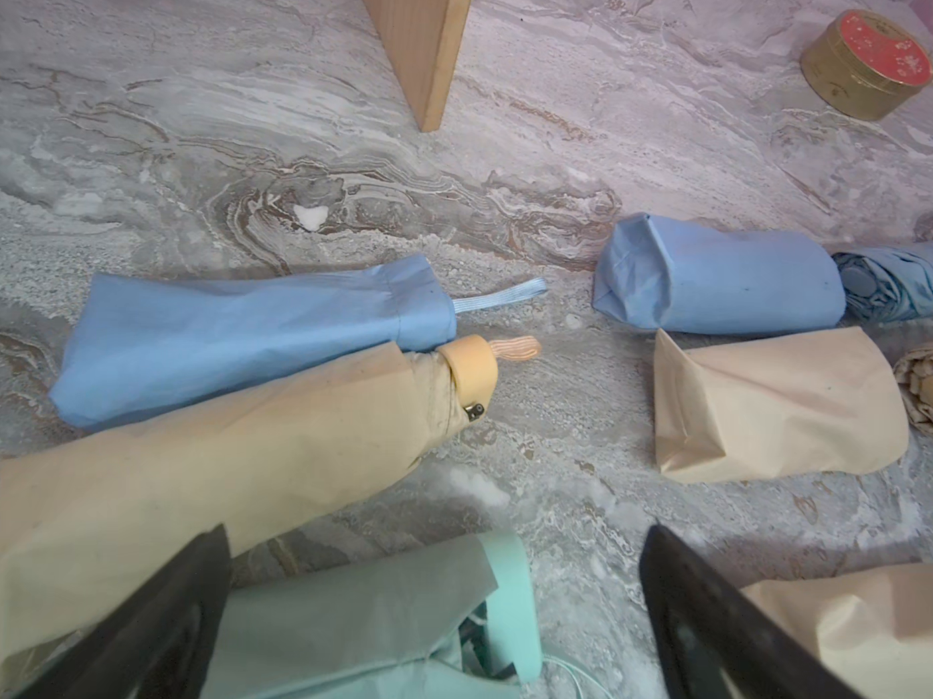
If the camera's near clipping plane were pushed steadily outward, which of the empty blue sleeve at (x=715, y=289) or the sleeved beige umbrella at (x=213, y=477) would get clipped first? the sleeved beige umbrella
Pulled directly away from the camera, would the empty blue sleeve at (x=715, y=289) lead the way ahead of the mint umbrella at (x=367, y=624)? yes
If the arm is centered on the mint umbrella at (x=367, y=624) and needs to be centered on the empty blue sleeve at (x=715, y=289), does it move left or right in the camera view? right
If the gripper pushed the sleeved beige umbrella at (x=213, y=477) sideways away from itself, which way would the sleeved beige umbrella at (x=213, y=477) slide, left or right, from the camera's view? left
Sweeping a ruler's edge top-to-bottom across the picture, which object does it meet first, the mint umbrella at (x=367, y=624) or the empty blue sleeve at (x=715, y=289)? the empty blue sleeve
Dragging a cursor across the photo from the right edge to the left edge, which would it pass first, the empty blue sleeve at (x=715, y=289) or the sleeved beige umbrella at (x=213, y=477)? the empty blue sleeve
